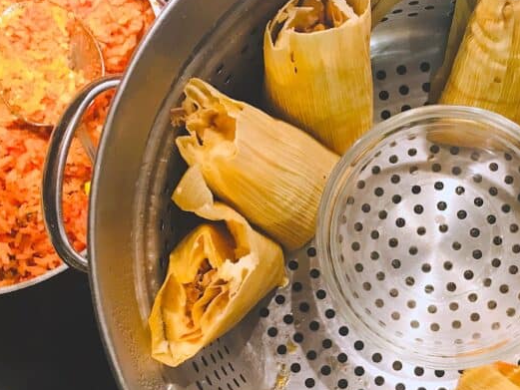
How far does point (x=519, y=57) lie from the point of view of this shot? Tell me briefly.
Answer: The camera is 55.9 cm from point (x=519, y=57).
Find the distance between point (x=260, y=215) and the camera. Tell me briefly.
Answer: The depth is 56.5 cm.
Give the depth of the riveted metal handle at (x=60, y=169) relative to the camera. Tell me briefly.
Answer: 50.8 cm.
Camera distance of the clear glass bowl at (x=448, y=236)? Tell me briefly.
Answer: Maybe 60.8 cm.
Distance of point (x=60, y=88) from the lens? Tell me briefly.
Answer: I'd estimate 60.7 cm.
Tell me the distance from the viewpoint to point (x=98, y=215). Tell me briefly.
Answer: It's roughly 50.3 cm from the lens.
